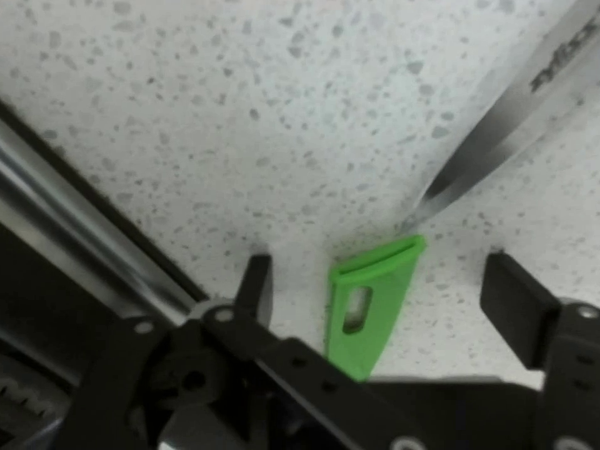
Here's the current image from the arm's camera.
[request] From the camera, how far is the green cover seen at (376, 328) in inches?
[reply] 7 in.
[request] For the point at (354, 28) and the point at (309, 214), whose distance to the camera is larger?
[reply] The point at (309, 214).
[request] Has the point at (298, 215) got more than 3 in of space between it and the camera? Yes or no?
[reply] Yes.
